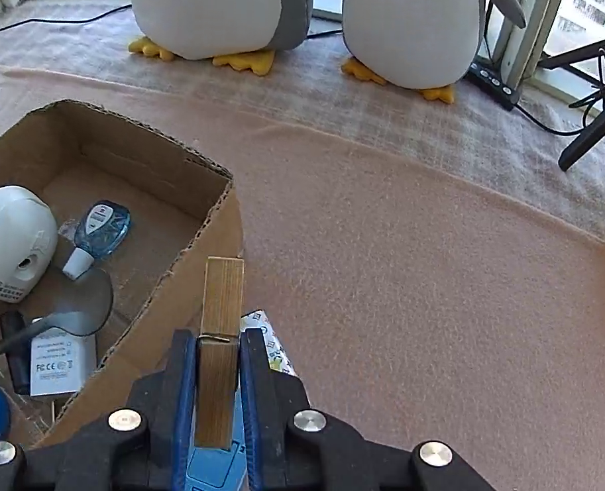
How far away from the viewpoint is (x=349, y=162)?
29.2 cm

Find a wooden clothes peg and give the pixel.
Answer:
(219, 346)

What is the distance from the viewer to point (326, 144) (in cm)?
29.8

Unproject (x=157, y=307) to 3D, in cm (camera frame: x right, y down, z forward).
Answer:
(-6.2, 2.7, 16.8)

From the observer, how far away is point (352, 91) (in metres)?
0.336

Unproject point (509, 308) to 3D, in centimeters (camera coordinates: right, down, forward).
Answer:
(13.8, 4.0, 24.2)

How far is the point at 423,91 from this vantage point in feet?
1.101

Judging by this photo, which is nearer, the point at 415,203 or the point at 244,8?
the point at 415,203

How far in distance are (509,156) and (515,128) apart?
4.4cm

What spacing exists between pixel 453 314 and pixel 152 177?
20.9cm

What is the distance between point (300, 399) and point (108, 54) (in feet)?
1.349

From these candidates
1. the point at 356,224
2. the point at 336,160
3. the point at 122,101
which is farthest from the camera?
the point at 122,101

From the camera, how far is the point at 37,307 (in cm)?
21.6

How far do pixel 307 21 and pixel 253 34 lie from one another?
0.052m

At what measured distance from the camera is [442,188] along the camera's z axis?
28.5 cm

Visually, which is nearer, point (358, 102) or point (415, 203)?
point (415, 203)

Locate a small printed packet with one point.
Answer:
[271, 346]

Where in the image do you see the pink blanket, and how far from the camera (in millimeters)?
[447,306], 241 millimeters

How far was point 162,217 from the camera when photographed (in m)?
0.254

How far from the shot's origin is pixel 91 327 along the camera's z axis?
20.0cm
